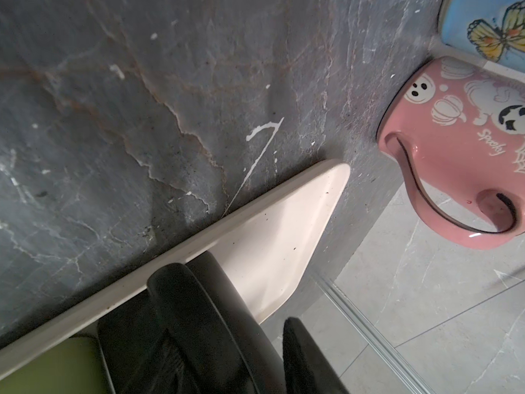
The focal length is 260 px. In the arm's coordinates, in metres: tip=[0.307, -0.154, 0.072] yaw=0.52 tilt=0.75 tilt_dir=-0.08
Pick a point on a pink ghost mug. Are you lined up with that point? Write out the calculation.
Pink ghost mug: pixel (499, 143)
Spot straight below the gripper: (157, 223)
Error right in the image ≈ 0.203 m
Error up in the image ≈ -0.001 m
Image right, in the arm's axes = (cos(yaw), sin(yaw)) = (cos(0.52), sin(0.52)) = (0.868, 0.497)
Image up, in the arm's axes = (-sin(yaw), cos(yaw)) = (-0.497, 0.868)
Move = error right * image right + error up * image up = 0.203 * (0.868, 0.497) + (-0.001) * (-0.497, 0.868) = (0.177, 0.100) m
Goal = tip + move = (0.307, -0.154) + (0.177, 0.100) = (0.484, -0.054) m
Distance to move = sqrt(0.177^2 + 0.100^2) = 0.203 m
Lined up (within 0.02 m)? 0.203 >= 0.02, so no
